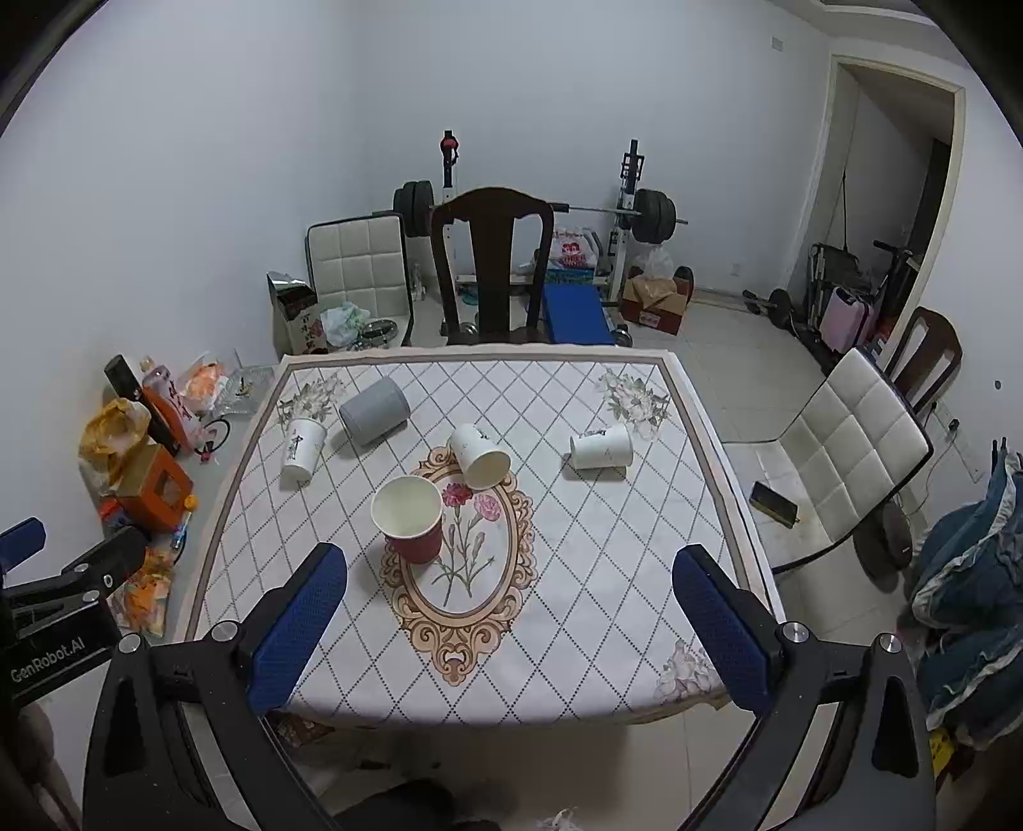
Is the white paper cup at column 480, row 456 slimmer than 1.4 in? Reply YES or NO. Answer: NO
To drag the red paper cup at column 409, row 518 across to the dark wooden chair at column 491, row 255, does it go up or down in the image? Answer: Up
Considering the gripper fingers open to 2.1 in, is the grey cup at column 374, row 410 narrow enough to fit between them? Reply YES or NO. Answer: NO
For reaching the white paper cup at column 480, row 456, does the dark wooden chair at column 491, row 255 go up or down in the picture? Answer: Down
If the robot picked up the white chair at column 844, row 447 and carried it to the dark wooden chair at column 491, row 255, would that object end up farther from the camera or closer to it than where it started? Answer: Farther
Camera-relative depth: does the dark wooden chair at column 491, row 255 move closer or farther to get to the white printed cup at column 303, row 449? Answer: Closer
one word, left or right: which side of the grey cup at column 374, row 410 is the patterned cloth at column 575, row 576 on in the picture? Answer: Right
